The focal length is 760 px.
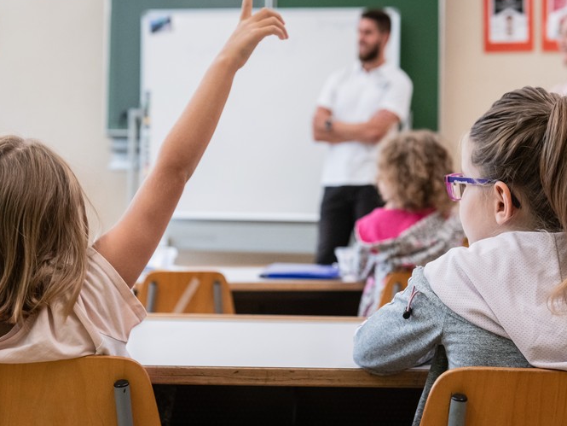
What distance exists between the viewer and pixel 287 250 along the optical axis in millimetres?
4523

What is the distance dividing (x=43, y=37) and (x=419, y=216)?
337 centimetres

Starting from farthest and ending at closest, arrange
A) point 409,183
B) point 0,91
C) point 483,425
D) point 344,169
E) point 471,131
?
point 0,91, point 344,169, point 409,183, point 471,131, point 483,425

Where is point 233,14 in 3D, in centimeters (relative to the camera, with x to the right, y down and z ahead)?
(-30, -117, 451)

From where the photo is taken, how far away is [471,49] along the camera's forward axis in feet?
14.9

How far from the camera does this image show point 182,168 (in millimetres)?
1284

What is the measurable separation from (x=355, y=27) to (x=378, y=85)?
1.60 feet

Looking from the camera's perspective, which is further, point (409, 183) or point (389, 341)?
point (409, 183)

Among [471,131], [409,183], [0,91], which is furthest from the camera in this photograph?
[0,91]

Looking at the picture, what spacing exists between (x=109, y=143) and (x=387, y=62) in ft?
5.93

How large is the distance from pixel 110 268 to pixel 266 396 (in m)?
0.79

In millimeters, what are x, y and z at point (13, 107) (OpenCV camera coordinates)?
(-1728, -671, 4911)

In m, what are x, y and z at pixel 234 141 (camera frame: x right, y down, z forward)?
(-0.30, -0.43, 4.58)

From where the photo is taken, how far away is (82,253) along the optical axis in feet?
3.86

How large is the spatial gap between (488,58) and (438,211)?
2.48 m

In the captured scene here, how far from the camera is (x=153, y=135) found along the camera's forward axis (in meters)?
4.59

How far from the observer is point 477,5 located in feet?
14.8

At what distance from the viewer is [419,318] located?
112 centimetres

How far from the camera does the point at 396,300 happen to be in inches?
46.0

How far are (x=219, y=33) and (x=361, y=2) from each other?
0.85 meters

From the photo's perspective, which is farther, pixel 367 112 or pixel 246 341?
pixel 367 112

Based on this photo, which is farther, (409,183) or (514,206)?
(409,183)

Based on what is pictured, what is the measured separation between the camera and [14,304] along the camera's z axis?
1.13 m
